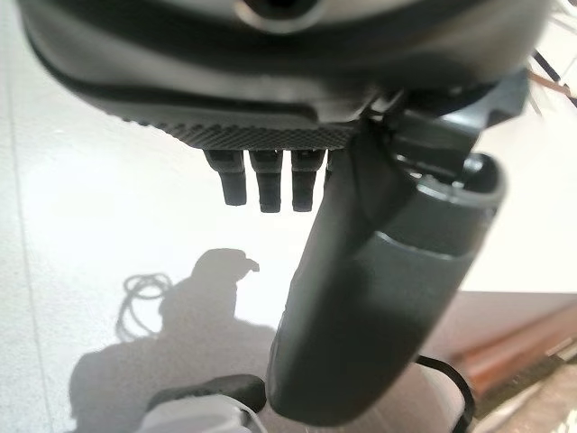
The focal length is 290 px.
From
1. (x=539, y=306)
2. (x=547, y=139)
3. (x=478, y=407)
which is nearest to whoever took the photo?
(x=478, y=407)

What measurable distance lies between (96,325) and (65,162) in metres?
0.290

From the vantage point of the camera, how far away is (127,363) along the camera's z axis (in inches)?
18.11

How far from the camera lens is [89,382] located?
43.6cm

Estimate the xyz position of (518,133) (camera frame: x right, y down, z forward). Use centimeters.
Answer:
(93.8, -34.1, 122.7)

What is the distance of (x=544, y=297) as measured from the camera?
0.923 meters

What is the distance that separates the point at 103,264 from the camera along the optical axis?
0.490 meters

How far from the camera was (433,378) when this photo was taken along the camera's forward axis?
2.074 ft

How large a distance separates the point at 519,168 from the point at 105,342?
1.404 m

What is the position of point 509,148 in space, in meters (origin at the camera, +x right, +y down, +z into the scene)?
(0.856, -0.262, 1.169)

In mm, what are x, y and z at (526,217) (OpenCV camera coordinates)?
(824, 14, 1041)

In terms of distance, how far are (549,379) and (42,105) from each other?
84.3cm

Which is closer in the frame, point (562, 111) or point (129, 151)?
point (129, 151)

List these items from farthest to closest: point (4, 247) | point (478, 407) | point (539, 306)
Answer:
point (539, 306)
point (4, 247)
point (478, 407)

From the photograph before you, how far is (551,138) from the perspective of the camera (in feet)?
4.211

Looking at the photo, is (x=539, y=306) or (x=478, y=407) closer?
(x=478, y=407)

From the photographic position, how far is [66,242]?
0.481 meters

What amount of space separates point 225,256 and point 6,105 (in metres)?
0.481

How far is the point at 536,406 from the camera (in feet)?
0.836

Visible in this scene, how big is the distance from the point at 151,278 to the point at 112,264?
0.215 feet

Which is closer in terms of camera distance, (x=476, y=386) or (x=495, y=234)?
(x=476, y=386)

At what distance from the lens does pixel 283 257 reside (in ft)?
2.025

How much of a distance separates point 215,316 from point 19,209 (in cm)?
36.5
